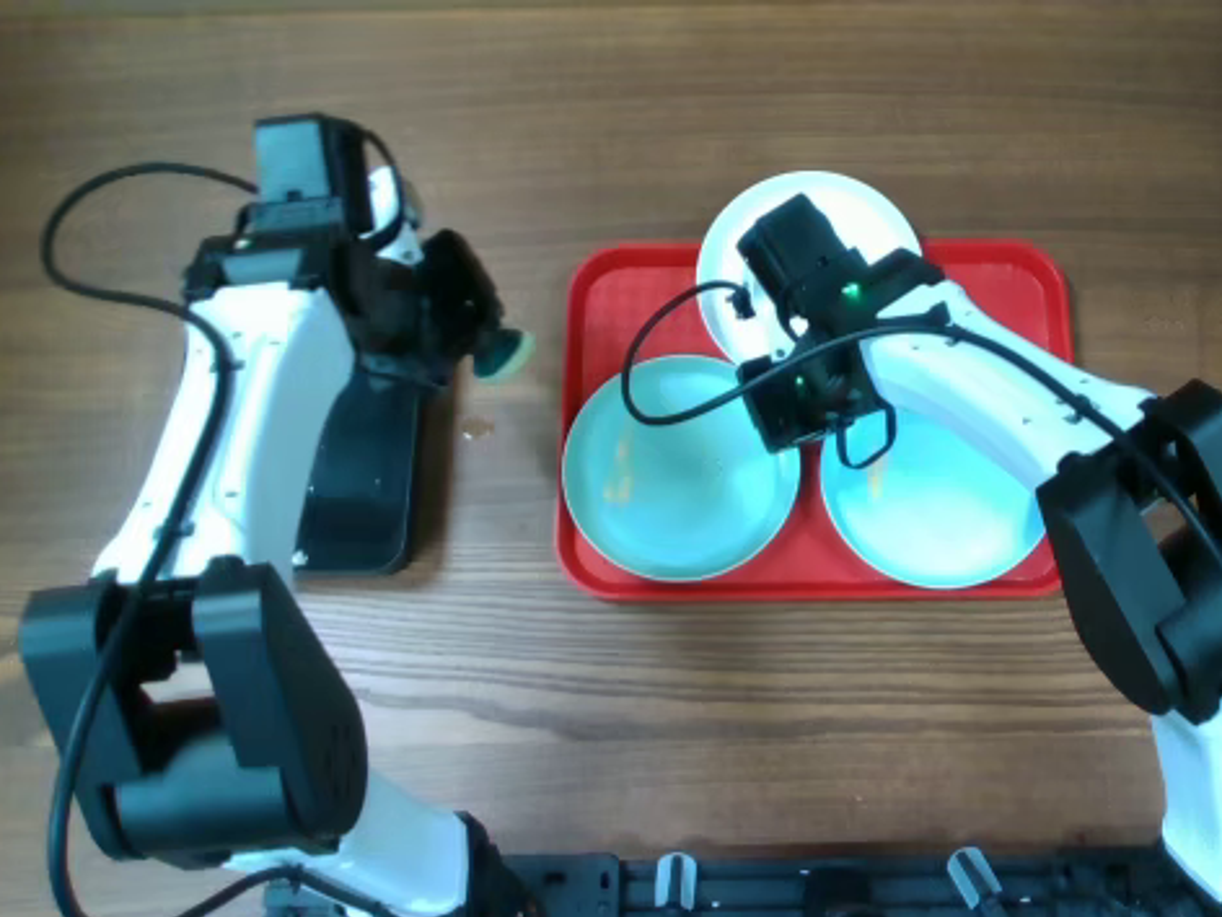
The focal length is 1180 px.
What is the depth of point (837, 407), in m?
0.803
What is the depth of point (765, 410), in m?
0.829
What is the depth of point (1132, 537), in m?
0.498
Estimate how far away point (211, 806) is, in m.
0.451
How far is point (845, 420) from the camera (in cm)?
84.4
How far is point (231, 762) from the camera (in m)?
0.452
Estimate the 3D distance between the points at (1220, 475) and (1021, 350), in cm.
12.2
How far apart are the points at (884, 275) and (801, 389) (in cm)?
15.1
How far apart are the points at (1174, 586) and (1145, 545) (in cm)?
2.3
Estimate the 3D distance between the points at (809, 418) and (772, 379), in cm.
3.8
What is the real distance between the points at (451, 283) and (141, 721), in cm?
36.2
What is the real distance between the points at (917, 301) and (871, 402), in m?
0.212
